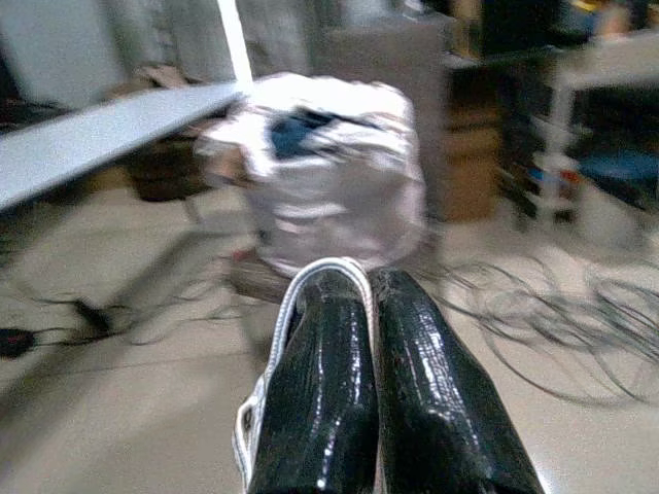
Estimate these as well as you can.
- How much distance separates the camera from the spot at pixel x=609, y=413?
- 34.3 inches.
- the depth at the spot at pixel x=289, y=245?
- 31.4 inches.
- What's the range from the camera to the spot at pixel x=387, y=189?
- 29.1 inches.
